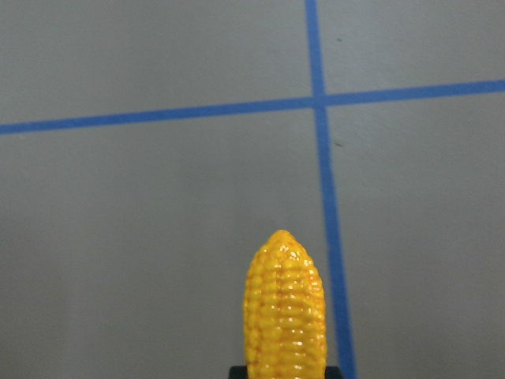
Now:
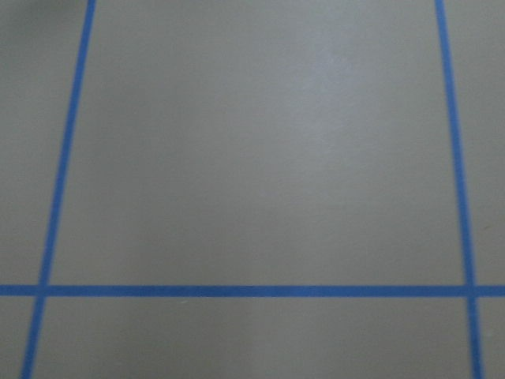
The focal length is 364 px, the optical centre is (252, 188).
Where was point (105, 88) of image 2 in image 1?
out of view
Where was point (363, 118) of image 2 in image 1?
out of view
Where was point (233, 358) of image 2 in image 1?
[44, 192]
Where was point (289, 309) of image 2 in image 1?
[107, 143]
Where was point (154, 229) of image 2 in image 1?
out of view
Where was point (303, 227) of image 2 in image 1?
[134, 68]
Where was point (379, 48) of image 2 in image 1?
out of view
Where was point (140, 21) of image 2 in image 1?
out of view
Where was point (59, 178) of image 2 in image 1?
out of view
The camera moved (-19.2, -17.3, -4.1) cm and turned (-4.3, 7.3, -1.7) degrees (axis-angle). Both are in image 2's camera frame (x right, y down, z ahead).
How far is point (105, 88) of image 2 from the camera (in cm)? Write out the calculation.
Same point in image 1: out of view, so can't triangulate
Depth by eye ≈ 38.9 cm
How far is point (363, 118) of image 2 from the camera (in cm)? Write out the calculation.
Same point in image 1: out of view, so can't triangulate
Depth by eye ≈ 37.2 cm
